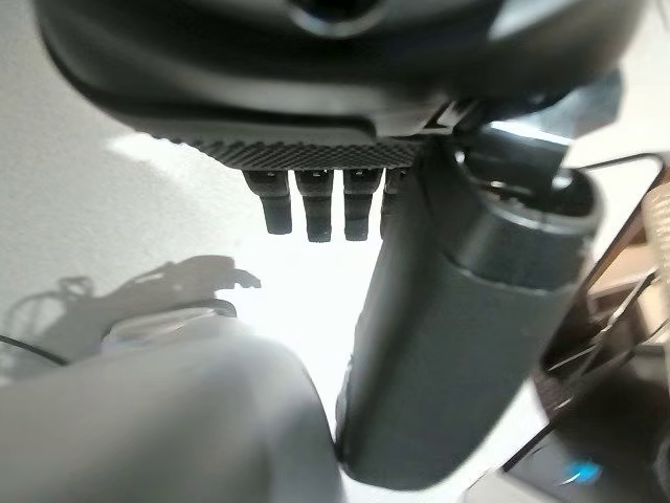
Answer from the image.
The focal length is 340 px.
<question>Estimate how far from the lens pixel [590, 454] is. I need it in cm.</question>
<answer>64.6 cm</answer>
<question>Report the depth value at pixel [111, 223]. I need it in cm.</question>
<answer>49.2 cm</answer>
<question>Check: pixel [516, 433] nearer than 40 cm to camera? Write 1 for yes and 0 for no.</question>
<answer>0</answer>
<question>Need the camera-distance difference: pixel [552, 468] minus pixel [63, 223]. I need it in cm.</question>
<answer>18.0 cm</answer>
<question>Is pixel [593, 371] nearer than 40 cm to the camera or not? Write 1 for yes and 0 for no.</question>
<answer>0</answer>
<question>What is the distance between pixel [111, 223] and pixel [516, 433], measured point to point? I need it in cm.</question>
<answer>90.1 cm</answer>
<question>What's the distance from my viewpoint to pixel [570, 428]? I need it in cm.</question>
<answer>72.6 cm</answer>
